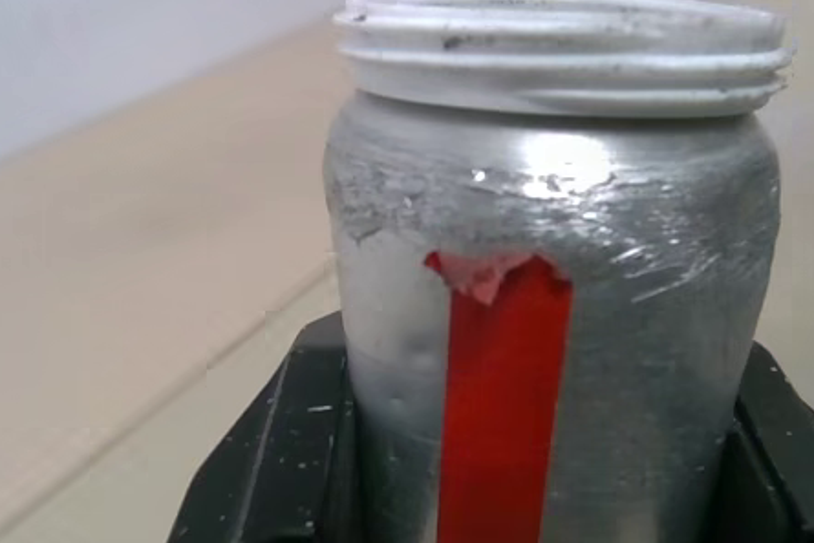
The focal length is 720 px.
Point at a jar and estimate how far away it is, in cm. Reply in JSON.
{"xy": [553, 373], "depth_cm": 5.9}
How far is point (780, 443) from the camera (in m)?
0.066
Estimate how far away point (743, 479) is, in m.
0.066
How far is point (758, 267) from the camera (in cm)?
6.2
